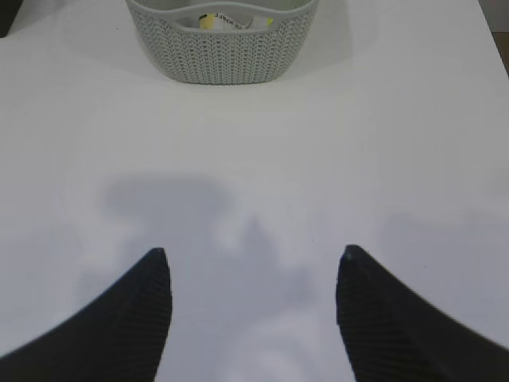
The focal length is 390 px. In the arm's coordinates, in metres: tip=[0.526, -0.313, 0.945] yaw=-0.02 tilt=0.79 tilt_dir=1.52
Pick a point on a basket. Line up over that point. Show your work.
Basket: pixel (193, 55)
Where the gripper would land: (240, 296)
Error right in the image ≈ -0.039 m
Error up in the image ≈ 0.181 m
Image right, in the arm's axes = (cos(yaw), sin(yaw)) = (cos(-0.02), sin(-0.02)) = (1.000, -0.020)
Image up, in the arm's axes = (-sin(yaw), cos(yaw)) = (0.020, 1.000)
Move = error right × image right + error up × image up = -0.039 × (1.000, -0.020) + 0.181 × (0.020, 1.000) = (-0.035, 0.182) m
New position = tip + move = (0.526, -0.313) + (-0.035, 0.182) = (0.491, -0.131) m
Length of the move = √((-0.035)² + 0.182²) = 0.185 m
Lined up to begin with (within 0.02 m)? 0.185 ≥ 0.02, so no
